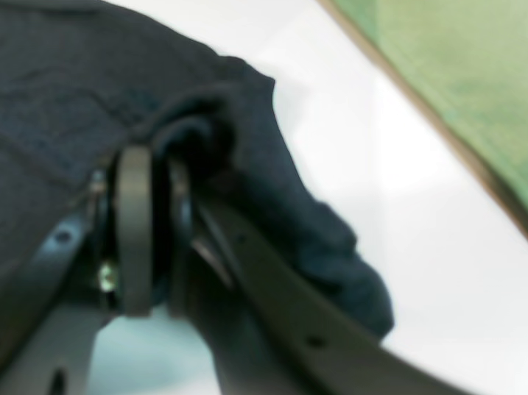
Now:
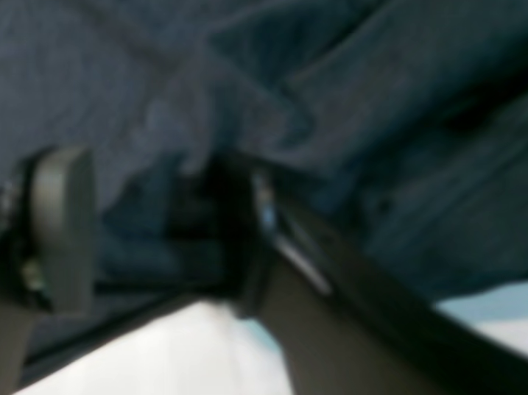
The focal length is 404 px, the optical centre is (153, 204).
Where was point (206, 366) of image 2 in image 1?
out of view
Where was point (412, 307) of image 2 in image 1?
on the gripper
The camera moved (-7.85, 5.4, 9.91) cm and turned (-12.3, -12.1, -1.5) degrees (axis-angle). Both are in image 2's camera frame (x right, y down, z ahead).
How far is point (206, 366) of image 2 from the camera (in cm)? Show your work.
Same point in image 1: out of view, so can't triangulate
Estimated depth ≈ 13.7 cm
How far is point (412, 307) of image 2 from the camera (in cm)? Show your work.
Same point in image 1: it moves with the camera, so can't triangulate
Estimated depth ≈ 6.0 cm
